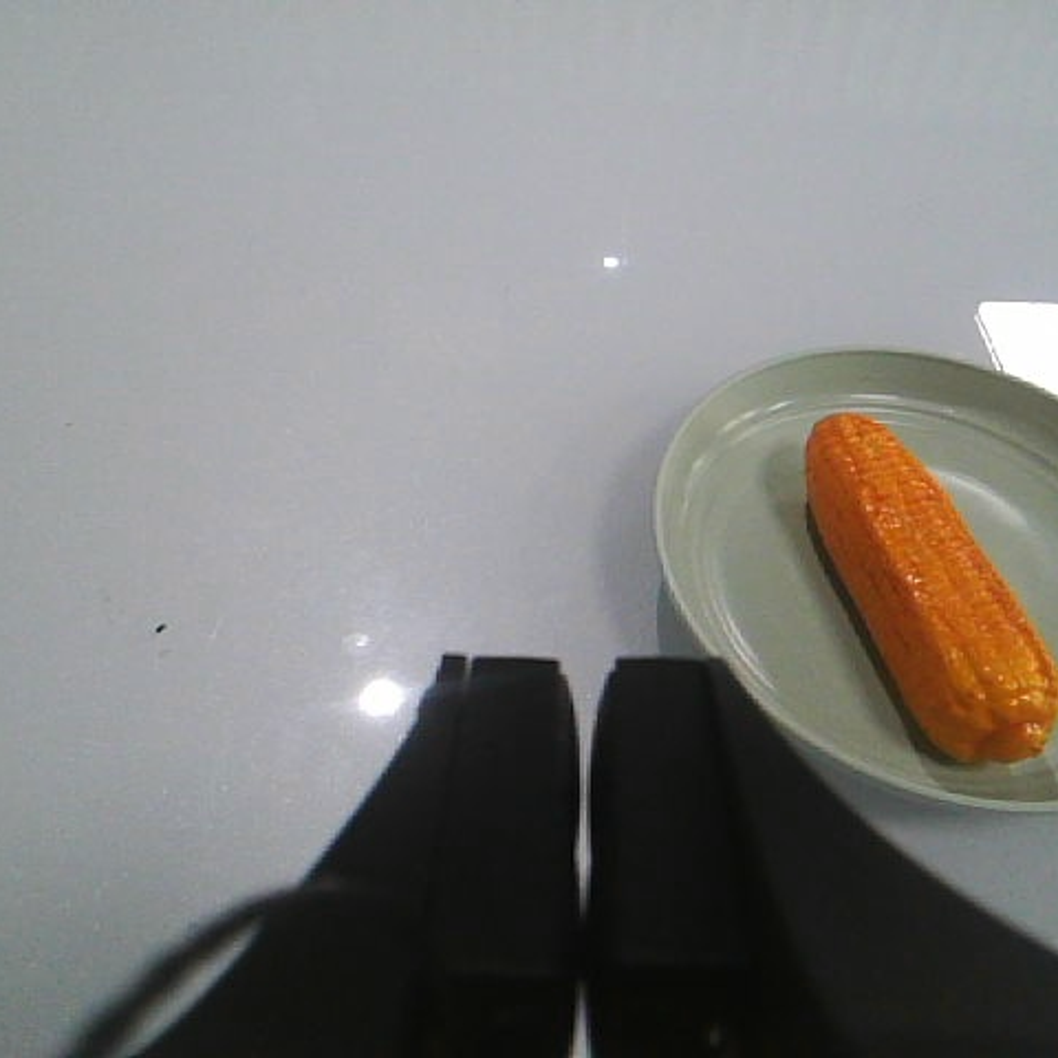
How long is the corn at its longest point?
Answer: Lengthwise, the corn comes in at around 0.134 metres.
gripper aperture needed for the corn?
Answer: In reality, the corn is 0.043 metres wide.
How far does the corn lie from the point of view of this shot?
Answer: Measured from the camera, the corn is 0.315 metres away.
